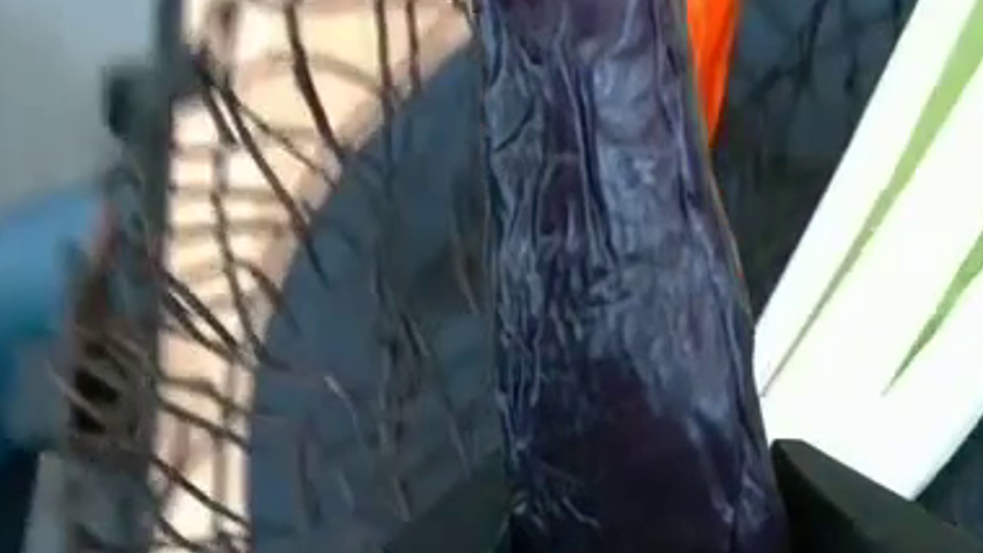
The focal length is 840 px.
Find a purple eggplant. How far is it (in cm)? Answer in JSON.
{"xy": [603, 299], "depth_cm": 8.3}
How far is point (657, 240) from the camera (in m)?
0.084
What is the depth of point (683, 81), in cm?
8.7
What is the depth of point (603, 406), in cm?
8.2
